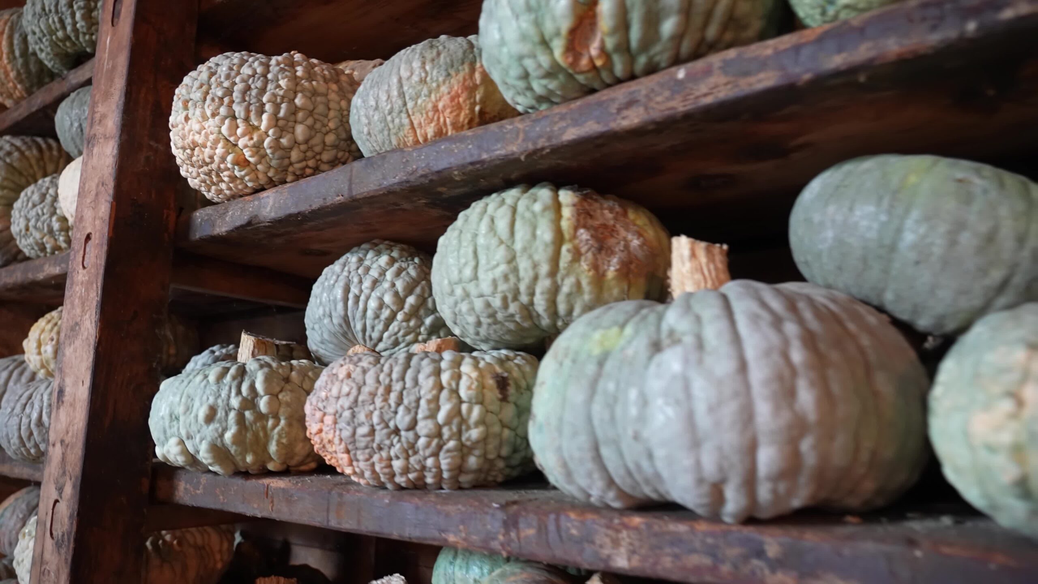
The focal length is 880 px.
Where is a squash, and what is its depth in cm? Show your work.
Location: (732, 403)
Opposite edges: (532, 403), (922, 400)
Size in pixels = sqrt((922 - 532)**2 + (403 - 400)**2) = 390 px
Physical size ~ 30.9 cm
Depth = focal length * physical size / size in pixels = 880 * 30.9 / 390 = 69.7 cm
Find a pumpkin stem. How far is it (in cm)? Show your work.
Location: (270, 348)
Opposite edges: (238, 345), (312, 355)
Size in pixels = sqrt((312 - 238)**2 + (355 - 345)**2) = 75 px
Physical size ~ 10.6 cm
Depth = focal length * physical size / size in pixels = 880 * 10.6 / 75 = 124.4 cm
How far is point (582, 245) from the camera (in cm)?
90.8
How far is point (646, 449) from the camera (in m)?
0.705
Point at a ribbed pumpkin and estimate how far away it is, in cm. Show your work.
Location: (544, 262)
Opposite edges: (434, 289), (666, 233)
Size in pixels = sqrt((666 - 434)**2 + (289 - 233)**2) = 239 px
Physical size ~ 25.2 cm
Depth = focal length * physical size / size in pixels = 880 * 25.2 / 239 = 92.8 cm
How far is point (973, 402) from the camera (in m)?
0.636
